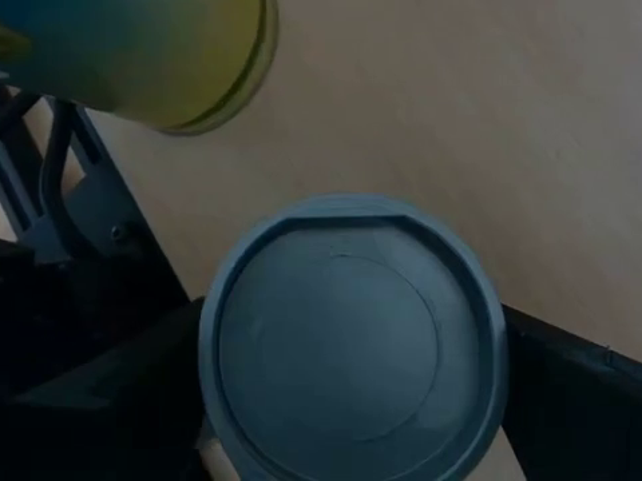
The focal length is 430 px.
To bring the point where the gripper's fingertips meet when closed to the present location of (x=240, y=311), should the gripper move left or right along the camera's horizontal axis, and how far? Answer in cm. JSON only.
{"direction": "left", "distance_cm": 2.5}

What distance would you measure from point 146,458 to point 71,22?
8.3 centimetres

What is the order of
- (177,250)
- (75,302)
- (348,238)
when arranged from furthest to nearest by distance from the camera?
(177,250)
(75,302)
(348,238)

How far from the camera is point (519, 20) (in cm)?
11.2

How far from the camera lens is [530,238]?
114 millimetres

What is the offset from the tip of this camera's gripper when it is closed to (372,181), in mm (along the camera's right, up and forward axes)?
(7, 38, 20)

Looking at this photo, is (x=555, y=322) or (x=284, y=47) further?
(x=284, y=47)

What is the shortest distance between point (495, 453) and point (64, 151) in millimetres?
200

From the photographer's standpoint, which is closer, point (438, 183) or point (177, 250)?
point (438, 183)

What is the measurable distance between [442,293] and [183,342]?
0.174 ft

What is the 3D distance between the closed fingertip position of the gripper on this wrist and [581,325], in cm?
5.9

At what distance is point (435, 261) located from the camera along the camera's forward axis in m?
0.093

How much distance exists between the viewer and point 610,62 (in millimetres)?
107

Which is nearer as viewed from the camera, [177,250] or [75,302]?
[75,302]

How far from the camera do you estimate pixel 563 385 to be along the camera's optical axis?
0.072m

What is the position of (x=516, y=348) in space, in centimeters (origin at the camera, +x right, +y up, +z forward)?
(3.8, -2.1, 8.5)

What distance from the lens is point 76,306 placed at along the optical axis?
13.5 centimetres

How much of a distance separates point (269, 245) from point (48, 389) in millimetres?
48

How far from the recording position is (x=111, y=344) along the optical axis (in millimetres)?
136

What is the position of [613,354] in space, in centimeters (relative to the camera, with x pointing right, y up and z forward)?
(4.9, -1.9, 7.3)

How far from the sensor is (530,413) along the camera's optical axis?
8.1cm

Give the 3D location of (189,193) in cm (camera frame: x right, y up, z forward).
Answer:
(-4.8, 1.7, 15.5)

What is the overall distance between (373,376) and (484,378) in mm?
22

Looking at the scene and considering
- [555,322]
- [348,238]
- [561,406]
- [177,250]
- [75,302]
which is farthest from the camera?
[177,250]

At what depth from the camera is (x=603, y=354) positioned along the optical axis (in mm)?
75

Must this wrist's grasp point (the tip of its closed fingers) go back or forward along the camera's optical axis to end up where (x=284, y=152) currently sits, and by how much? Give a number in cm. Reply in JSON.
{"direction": "forward", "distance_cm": 3.2}
